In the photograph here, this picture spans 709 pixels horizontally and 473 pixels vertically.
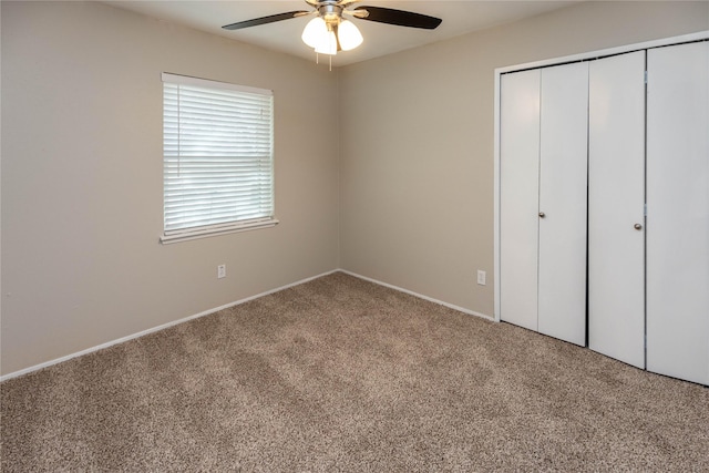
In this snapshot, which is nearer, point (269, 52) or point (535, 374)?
point (535, 374)

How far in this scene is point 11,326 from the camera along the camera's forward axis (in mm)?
2400

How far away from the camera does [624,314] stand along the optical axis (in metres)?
2.56

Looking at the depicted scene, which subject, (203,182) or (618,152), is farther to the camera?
(203,182)

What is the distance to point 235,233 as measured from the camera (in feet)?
11.9

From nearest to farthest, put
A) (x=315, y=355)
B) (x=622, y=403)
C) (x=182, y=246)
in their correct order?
(x=622, y=403) < (x=315, y=355) < (x=182, y=246)

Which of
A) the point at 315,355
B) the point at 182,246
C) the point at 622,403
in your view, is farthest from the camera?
the point at 182,246

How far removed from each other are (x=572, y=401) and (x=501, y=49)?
8.34ft

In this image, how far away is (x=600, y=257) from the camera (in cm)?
264

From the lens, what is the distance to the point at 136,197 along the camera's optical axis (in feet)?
9.55

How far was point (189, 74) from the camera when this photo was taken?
3129 millimetres

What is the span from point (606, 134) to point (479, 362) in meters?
1.73

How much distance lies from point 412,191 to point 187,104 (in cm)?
215

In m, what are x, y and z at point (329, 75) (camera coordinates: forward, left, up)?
(4.34, 0.28, 1.82)

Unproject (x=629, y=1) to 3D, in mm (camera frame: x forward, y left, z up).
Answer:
(2393, -1715, 1463)

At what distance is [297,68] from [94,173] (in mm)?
2208

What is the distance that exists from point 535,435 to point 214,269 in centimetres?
277

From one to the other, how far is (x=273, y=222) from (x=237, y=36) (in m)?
1.70

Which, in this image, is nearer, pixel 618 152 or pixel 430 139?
pixel 618 152

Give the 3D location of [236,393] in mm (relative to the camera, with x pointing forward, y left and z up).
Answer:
(2252, 692, -923)

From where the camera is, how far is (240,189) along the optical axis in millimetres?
3641

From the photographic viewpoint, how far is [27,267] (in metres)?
2.44

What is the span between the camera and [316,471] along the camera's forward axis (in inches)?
65.9
